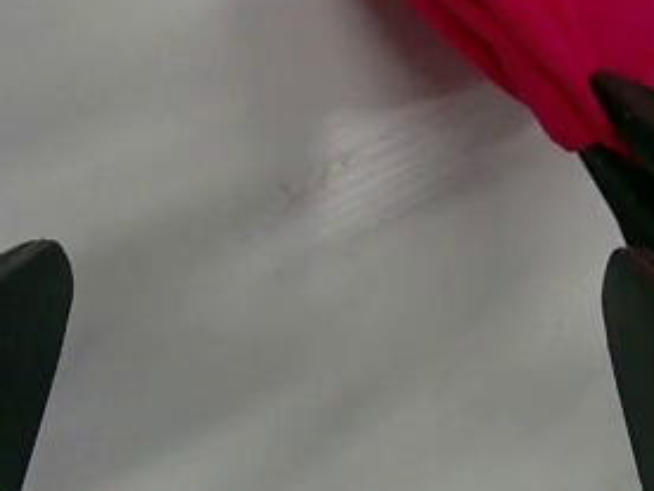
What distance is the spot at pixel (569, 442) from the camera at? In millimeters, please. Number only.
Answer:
395
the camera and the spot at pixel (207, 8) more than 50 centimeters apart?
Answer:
no
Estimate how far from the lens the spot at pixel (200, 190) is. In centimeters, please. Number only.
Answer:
26.7
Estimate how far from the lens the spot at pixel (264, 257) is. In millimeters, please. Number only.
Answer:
284
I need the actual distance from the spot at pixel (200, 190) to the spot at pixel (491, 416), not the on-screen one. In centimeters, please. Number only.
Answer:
15.9
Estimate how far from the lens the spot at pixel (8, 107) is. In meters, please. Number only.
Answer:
0.230
